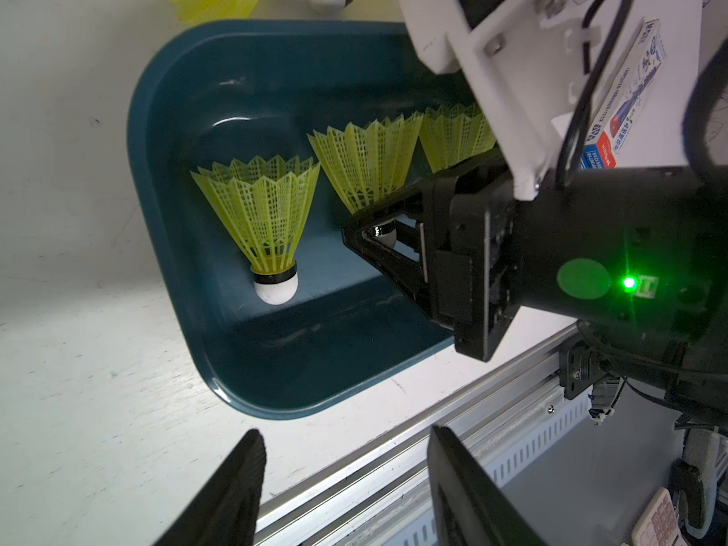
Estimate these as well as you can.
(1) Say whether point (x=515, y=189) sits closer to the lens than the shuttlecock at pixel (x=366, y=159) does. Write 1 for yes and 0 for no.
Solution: 1
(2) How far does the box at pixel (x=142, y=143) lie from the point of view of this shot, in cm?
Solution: Approx. 10.6 centimetres.
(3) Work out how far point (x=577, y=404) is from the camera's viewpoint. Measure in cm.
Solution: Approx. 40.7 centimetres.
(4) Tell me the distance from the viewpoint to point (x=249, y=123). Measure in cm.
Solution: Approx. 17.6 centimetres.
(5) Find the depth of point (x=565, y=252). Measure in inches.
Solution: Approx. 4.5 inches.
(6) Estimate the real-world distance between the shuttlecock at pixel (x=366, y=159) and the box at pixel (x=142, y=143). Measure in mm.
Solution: Approx. 100 millimetres.
